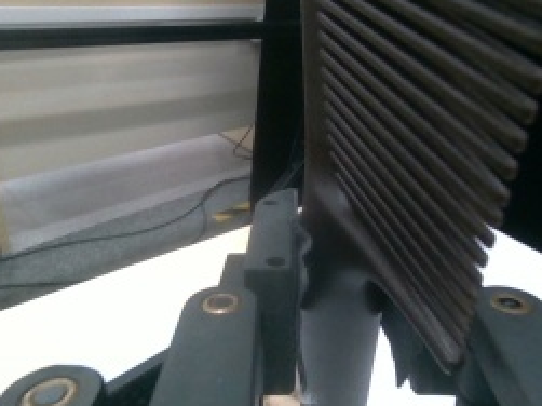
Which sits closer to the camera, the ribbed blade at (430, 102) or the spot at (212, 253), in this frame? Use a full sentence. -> Comparing the ribbed blade at (430, 102) with the spot at (212, 253), the nearer to the camera is the ribbed blade at (430, 102).
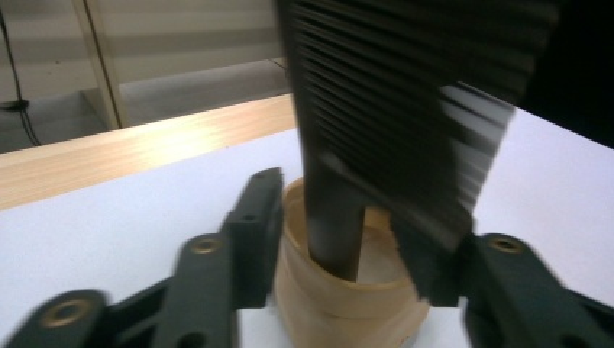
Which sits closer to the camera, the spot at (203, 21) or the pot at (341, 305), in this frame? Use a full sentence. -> Comparing the spot at (203, 21) with the pot at (341, 305), the nearer to the camera is the pot at (341, 305).
